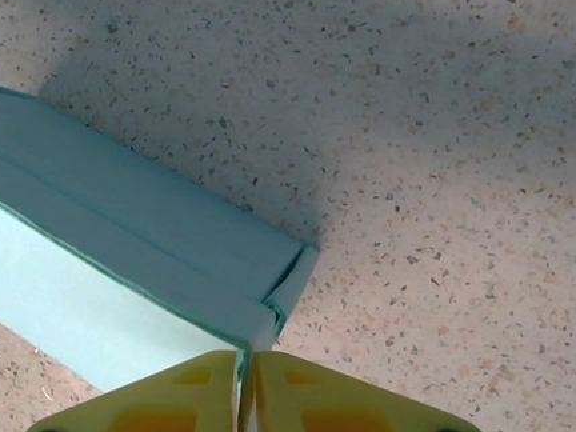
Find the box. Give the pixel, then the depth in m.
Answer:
[50, 219], 0.117 m

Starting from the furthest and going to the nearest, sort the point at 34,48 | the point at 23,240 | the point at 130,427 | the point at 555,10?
the point at 34,48, the point at 555,10, the point at 23,240, the point at 130,427

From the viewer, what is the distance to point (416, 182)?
0.21 meters

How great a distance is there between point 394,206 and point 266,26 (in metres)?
0.09

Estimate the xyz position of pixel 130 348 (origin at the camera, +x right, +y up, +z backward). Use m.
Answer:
(-0.036, -0.030, -0.118)

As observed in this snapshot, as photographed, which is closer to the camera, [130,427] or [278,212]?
[130,427]

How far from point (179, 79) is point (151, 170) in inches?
1.77

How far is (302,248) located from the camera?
214mm

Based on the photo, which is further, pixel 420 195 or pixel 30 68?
pixel 30 68

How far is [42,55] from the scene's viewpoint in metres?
0.24

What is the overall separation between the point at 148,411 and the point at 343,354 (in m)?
0.16

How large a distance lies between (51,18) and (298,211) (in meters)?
0.15

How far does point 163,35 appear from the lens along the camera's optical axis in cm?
22.9

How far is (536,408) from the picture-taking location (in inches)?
8.30

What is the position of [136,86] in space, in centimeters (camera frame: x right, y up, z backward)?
(-7.0, 6.0, -23.2)

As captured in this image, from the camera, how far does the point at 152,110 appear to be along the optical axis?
231 mm

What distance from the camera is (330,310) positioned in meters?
0.22

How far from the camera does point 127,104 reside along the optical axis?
0.765 feet
